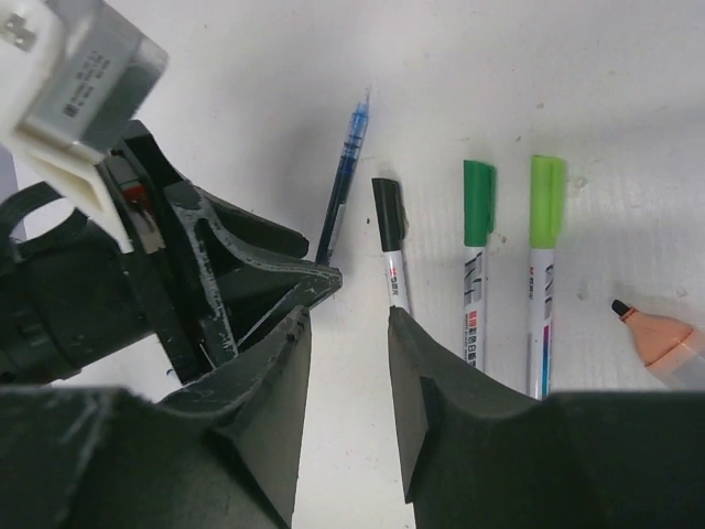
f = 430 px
Operator: Moving leftward in the image from the dark blue pen located at (x=360, y=116), is the gripper heading toward or away from the light green pen cap located at (x=546, y=170)?
Options: away from | toward
Robot: away from
Operator: To pass between the dark blue pen located at (x=360, y=116) and the light green pen cap located at (x=546, y=170) without going around either, which side of the light green pen cap located at (x=546, y=170) should the fingers skim past, right or left?
Options: left | right
Robot: left
